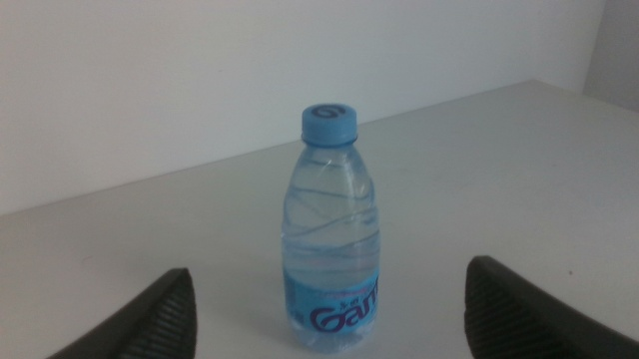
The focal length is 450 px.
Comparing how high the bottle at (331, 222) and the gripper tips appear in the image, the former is higher.
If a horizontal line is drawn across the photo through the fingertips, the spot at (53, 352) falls below it.
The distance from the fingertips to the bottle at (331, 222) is 13.3 cm.
